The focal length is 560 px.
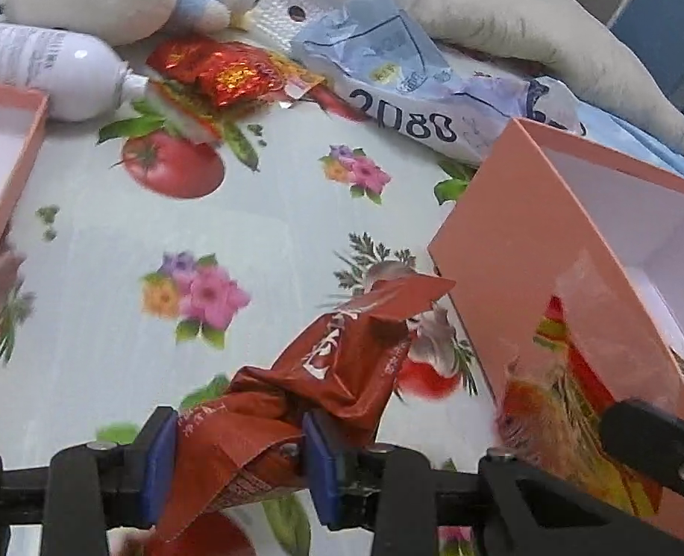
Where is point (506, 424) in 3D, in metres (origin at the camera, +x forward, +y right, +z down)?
(0.310, 0.099, 0.083)

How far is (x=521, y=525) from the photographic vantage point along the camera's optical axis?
7.8cm

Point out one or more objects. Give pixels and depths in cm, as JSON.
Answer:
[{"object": "deep salmon-pink cardboard box", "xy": [482, 264], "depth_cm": 35.0}, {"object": "shiny red snack wrapper", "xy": [224, 70], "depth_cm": 39.5}, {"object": "flower-and-tomato printed sheet", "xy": [109, 242], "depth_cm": 28.5}]

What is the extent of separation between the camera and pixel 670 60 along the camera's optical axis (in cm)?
149.7

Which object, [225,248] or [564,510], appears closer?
[564,510]

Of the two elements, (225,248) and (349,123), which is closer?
(225,248)

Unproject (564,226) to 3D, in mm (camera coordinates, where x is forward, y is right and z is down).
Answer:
(290, 123, -28)

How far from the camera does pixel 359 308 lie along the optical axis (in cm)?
18.0

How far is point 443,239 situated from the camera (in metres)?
0.385

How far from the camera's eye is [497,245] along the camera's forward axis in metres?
0.338

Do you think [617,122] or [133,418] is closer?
[133,418]

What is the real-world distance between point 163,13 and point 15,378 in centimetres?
28.0

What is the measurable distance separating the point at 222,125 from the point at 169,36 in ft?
0.368

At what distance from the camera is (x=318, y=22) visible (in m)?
0.501

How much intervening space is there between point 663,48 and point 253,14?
1643mm

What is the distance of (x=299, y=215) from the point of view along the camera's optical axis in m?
0.362

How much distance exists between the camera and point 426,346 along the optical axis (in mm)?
338

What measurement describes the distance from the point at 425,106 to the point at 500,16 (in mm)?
355
